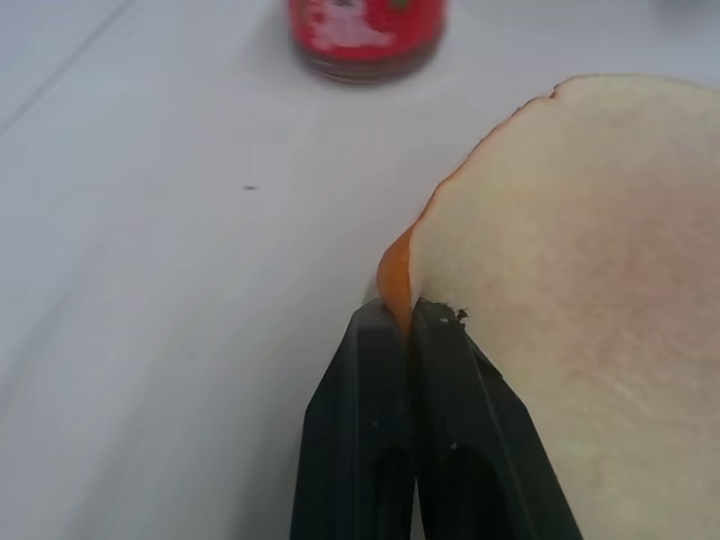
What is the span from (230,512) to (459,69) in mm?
150

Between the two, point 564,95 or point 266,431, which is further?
point 564,95

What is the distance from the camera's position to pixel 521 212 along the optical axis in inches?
4.31

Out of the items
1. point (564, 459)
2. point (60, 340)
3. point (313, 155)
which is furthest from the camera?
point (313, 155)

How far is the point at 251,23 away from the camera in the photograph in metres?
0.176

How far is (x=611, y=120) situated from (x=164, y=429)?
13.6 cm

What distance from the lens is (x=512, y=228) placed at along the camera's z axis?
0.108 metres

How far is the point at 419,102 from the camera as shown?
0.483 ft

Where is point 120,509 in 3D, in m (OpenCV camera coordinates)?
(-0.050, 0.049, 0.092)

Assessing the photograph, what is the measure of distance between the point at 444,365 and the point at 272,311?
0.055 metres

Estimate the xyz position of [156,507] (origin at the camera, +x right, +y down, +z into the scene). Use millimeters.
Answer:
(-42, 49, 92)

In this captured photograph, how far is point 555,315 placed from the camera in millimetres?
101

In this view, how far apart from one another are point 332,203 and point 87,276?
0.231 feet

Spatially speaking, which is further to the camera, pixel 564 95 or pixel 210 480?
pixel 564 95

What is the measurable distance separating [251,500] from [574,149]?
11.4 centimetres

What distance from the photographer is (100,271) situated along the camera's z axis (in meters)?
0.121

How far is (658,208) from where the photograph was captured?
0.359 feet

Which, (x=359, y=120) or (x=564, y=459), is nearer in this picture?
(x=564, y=459)

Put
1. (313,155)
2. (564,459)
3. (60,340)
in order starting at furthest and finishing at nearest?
(313,155) → (60,340) → (564,459)

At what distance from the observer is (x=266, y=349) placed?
10.7 cm

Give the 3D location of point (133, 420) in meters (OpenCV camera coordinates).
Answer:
(-0.052, 0.034, 0.101)

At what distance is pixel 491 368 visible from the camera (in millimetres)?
75

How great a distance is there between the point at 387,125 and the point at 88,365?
0.357ft
